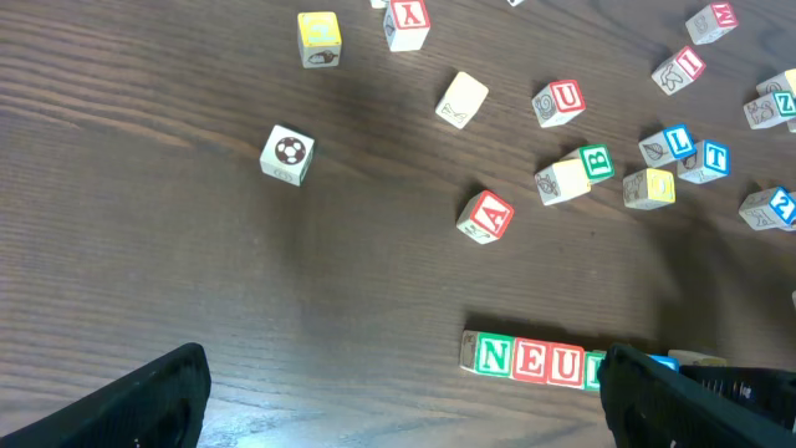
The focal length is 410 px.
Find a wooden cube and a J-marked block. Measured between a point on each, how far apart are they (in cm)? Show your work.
Wooden cube: pixel (560, 101), depth ~ 35.7 cm
J-marked block: pixel (485, 218), depth ~ 31.6 cm
Offset across the image ~ 12.9 cm
Depth offset = 35.7 - 31.6 = 4.1 cm
Straight-line distance = sqrt(offset across the image**2 + depth offset**2) = sqrt(12.9**2 + 4.1**2) = 13.5 cm
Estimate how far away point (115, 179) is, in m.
0.288
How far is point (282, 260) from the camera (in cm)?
30.4
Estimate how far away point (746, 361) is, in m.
0.385
